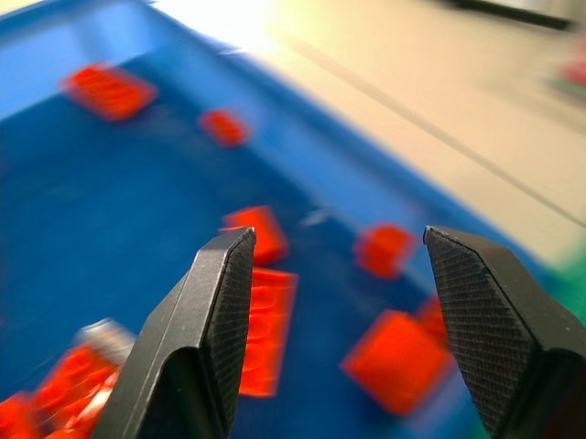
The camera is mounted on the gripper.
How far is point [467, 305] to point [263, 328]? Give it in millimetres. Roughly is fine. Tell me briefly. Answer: About 109 millimeters, straight-line.
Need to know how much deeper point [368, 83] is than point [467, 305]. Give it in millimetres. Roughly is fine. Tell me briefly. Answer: Looks like 237 millimeters.
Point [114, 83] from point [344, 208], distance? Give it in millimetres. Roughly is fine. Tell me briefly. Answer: 206 millimeters
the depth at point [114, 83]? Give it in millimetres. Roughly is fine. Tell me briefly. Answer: Roughly 280 millimeters.
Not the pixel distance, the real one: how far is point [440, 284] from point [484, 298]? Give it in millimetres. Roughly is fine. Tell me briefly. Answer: Around 24 millimeters, point to point.
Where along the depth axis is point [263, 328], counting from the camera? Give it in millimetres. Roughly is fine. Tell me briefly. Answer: 168 millimeters, roughly.
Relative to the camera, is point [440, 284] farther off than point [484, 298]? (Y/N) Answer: Y
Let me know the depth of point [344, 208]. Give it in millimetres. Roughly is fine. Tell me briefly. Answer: 218 millimeters.
